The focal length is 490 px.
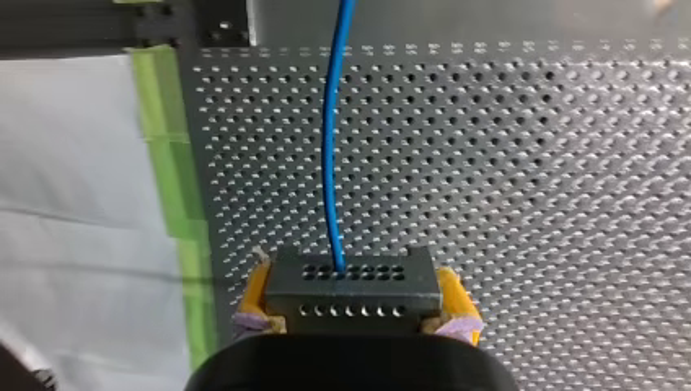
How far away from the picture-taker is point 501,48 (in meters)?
0.427

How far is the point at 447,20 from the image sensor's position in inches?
16.79

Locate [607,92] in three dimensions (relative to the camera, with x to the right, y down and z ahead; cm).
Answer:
(22.4, -10.1, 42.5)

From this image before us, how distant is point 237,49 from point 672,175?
0.418m

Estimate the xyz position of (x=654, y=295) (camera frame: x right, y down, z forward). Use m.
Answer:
(0.309, 0.087, 0.496)

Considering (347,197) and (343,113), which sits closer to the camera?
(343,113)

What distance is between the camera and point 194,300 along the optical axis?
620 millimetres

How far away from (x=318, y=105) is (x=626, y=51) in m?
0.271

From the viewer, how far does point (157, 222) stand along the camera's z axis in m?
0.582

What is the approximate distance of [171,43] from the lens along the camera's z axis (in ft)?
1.586

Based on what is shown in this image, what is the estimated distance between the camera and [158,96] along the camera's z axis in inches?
20.14

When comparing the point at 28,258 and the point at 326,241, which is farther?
the point at 28,258

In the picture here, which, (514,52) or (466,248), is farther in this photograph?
(466,248)

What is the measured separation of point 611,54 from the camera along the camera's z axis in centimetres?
41.2

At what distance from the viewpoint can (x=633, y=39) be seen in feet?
1.327

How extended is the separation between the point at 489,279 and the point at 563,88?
0.678ft

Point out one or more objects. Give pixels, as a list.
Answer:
- connector (351, 282)

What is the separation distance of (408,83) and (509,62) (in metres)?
0.089
